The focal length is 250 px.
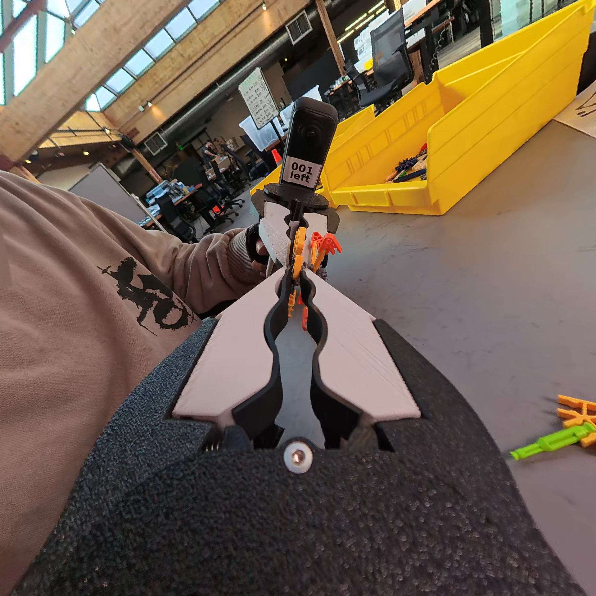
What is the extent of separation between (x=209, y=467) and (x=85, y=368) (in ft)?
0.87

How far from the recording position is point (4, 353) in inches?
7.84

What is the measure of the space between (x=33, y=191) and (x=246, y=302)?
0.39 m

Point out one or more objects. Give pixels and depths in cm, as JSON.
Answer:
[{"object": "green rod", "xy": [574, 429], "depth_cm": 11.9}, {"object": "yellow bin", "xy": [451, 180], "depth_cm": 28.6}]

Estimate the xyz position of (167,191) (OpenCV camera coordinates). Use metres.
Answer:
(-1.916, -1.566, 3.671)

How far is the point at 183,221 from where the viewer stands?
3564 mm

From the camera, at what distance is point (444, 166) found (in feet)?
0.89

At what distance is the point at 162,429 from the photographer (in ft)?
0.20

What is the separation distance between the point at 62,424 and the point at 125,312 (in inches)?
4.58

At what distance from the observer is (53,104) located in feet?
12.99

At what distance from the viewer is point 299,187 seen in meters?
0.29

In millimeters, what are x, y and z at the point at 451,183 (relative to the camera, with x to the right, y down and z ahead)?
(176, -131, 287)

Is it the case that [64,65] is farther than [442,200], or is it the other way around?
[64,65]

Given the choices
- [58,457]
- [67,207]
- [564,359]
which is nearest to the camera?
[564,359]

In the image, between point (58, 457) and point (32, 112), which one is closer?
point (58, 457)

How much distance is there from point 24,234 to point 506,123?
1.803 ft

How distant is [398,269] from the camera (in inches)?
10.90

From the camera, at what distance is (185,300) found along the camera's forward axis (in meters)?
0.43
